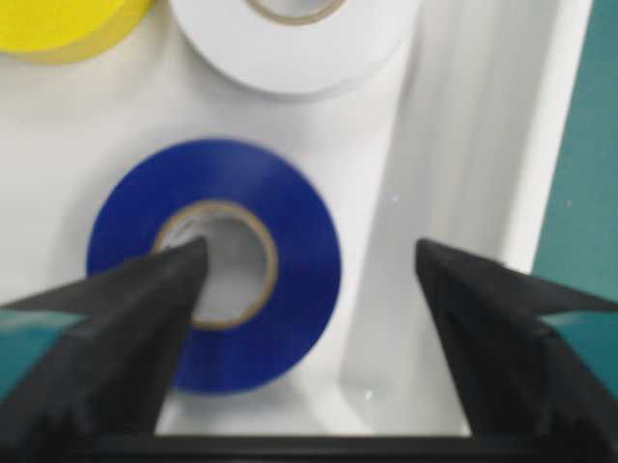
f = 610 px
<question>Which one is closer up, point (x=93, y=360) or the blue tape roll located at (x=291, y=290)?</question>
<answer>Point (x=93, y=360) is nearer.</answer>
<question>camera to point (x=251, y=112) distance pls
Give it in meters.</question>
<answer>I'd estimate 0.199 meters.</answer>
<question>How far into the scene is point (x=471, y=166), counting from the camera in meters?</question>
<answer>Maybe 0.185 meters.</answer>
